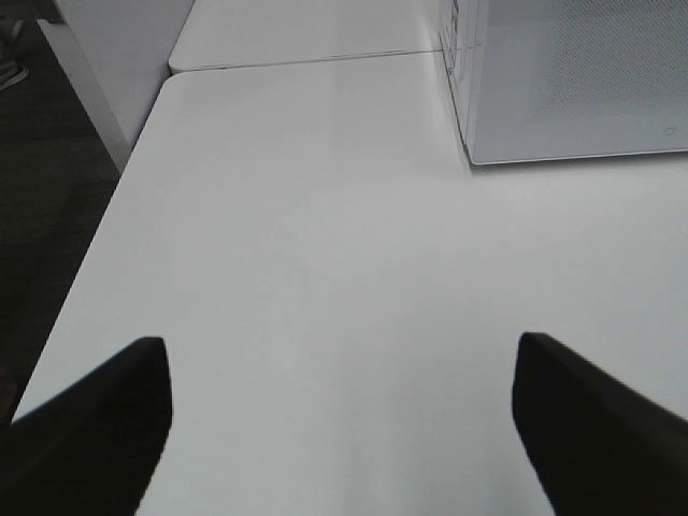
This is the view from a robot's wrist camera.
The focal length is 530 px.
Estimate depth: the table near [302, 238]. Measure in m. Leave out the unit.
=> 0.481
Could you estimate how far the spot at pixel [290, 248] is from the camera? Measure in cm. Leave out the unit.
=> 47.3
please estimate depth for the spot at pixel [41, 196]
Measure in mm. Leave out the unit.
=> 1575
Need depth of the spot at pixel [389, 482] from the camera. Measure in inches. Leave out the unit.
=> 13.1
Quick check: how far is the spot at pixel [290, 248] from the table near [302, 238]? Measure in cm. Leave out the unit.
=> 1.6
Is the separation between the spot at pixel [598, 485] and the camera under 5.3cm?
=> No.
